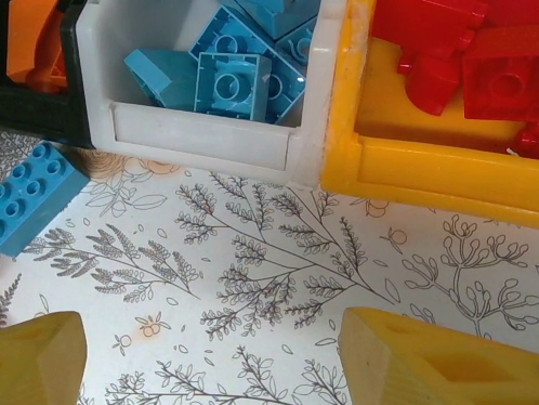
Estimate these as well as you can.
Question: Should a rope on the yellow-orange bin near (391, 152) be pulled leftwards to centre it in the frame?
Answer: yes

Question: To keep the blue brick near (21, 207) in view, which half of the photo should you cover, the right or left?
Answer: right

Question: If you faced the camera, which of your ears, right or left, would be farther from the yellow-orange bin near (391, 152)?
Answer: right

